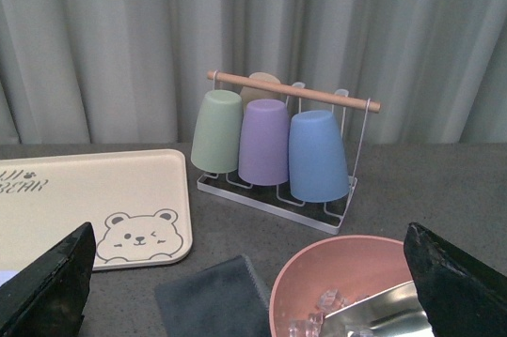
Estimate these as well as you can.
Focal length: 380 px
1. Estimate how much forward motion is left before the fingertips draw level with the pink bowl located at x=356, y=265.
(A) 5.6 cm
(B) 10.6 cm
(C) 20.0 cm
(C) 20.0 cm
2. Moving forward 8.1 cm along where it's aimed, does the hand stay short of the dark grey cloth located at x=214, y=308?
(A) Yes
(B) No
(A) Yes
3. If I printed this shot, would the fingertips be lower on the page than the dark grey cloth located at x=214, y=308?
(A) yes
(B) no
(B) no
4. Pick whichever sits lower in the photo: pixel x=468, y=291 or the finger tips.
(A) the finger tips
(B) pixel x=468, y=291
(B) pixel x=468, y=291
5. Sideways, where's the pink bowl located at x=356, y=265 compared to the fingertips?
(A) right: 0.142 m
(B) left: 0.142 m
(A) right: 0.142 m
